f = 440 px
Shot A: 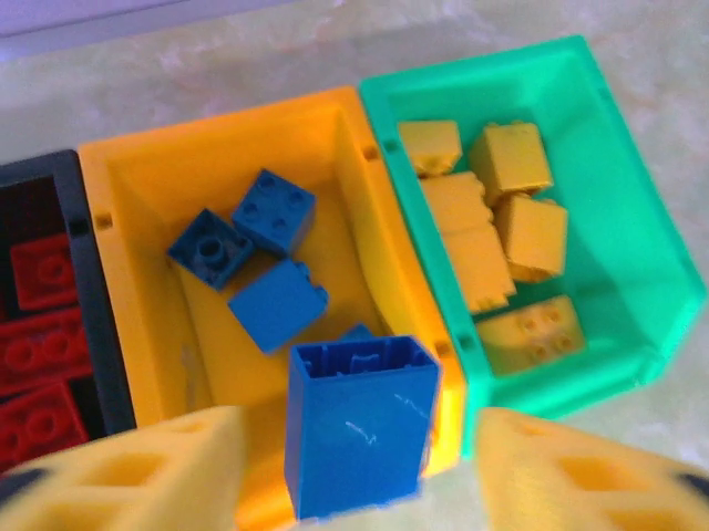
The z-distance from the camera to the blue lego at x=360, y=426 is 4 in.
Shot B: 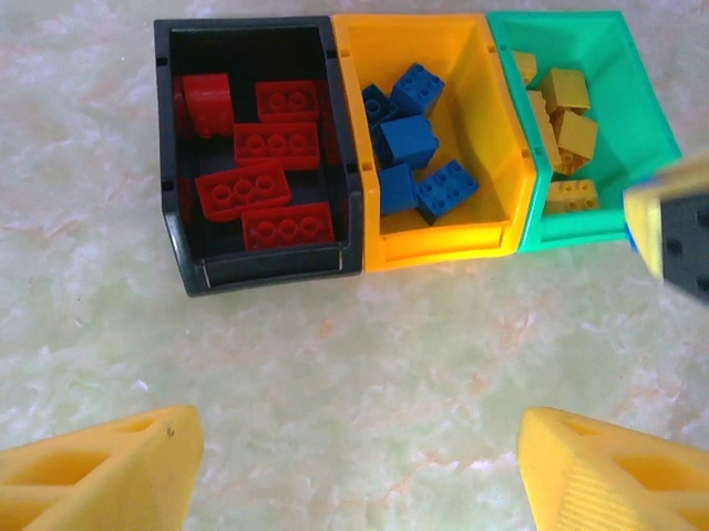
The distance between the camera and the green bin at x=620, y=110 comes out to 14 in.
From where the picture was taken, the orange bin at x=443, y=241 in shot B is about 12 in away.
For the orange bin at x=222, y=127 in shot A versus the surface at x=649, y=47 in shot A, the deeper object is the surface at x=649, y=47 in shot A.
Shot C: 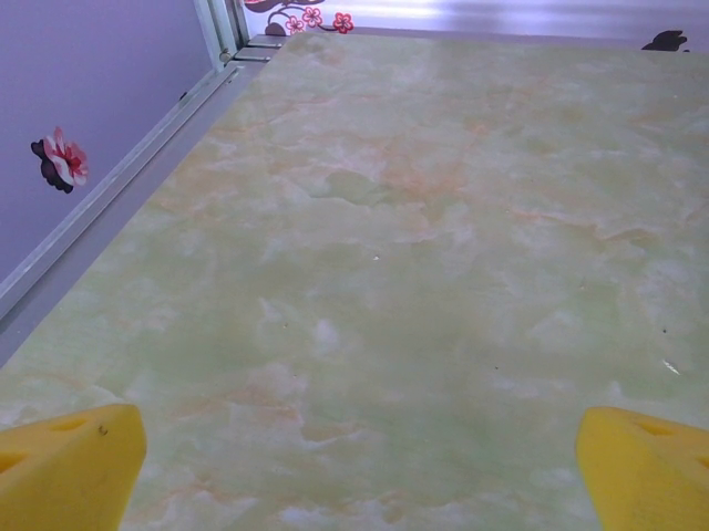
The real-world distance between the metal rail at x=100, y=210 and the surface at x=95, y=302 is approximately 4 in.
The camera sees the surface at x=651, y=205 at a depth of 9 in.
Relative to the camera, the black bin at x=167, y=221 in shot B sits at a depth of 10 in.
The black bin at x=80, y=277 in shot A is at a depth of 6 in.
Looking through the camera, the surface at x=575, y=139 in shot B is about 14 in away.
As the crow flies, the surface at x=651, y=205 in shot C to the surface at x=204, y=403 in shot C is 9 in.
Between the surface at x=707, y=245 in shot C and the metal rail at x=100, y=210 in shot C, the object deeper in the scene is the metal rail at x=100, y=210 in shot C.
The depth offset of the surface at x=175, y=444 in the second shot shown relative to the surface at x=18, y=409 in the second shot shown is -8 in.
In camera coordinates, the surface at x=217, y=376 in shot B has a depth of 12 in.
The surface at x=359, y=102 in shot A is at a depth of 8 in.
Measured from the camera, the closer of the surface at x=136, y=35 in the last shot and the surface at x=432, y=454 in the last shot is the surface at x=432, y=454 in the last shot.
